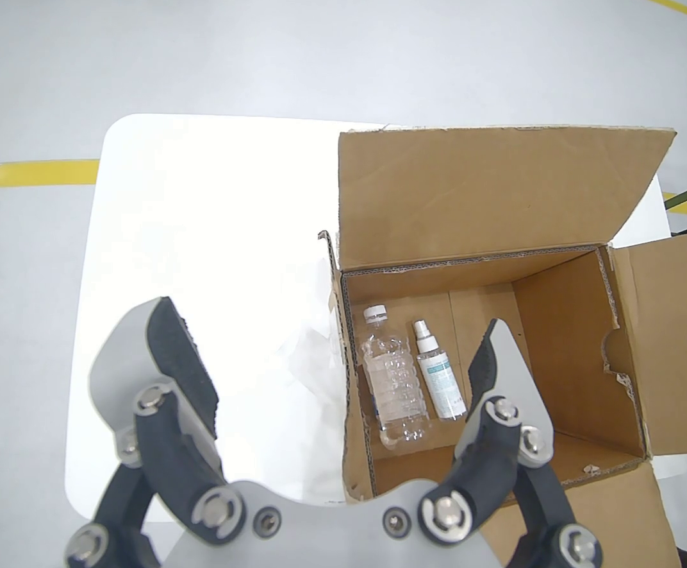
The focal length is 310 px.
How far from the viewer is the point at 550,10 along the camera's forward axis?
1.599 metres

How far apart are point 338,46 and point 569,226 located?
4.690 ft

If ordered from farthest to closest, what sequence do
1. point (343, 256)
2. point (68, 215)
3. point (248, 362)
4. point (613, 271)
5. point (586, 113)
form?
1. point (586, 113)
2. point (68, 215)
3. point (248, 362)
4. point (613, 271)
5. point (343, 256)

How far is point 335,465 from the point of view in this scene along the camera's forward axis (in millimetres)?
399

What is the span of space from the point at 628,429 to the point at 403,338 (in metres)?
0.271

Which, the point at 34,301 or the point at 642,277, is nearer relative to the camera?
the point at 642,277

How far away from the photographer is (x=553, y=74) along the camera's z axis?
147.6 cm

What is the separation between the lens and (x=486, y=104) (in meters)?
1.372

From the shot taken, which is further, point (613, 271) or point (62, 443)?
point (62, 443)

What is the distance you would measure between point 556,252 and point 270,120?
1.486ft

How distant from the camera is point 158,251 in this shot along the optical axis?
17.23 inches

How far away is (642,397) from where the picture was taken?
0.301 meters

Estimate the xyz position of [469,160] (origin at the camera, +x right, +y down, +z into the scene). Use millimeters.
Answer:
(97, -94, 241)

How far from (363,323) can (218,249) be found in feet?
0.779

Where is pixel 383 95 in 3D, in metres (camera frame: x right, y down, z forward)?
(0.166, -0.779, 1.311)

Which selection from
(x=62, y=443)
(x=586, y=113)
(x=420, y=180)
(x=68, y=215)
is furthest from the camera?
(x=586, y=113)

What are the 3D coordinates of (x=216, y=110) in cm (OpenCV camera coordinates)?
(-49.1, -67.1, 119.7)

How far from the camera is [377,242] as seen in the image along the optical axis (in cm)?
28.2

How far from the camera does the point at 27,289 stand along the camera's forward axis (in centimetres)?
95.6

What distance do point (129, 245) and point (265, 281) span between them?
8.10 inches

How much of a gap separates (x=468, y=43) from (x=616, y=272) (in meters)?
1.597

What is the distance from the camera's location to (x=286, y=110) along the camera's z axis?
123.6 centimetres

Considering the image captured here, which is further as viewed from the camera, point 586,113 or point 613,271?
point 586,113
